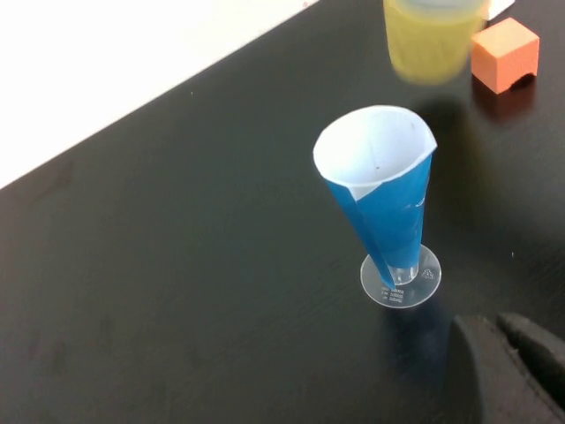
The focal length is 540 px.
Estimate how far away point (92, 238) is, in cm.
47.3
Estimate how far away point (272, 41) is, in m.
0.59
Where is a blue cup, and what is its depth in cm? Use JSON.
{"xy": [373, 152], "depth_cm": 29.7}
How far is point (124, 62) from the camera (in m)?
0.55
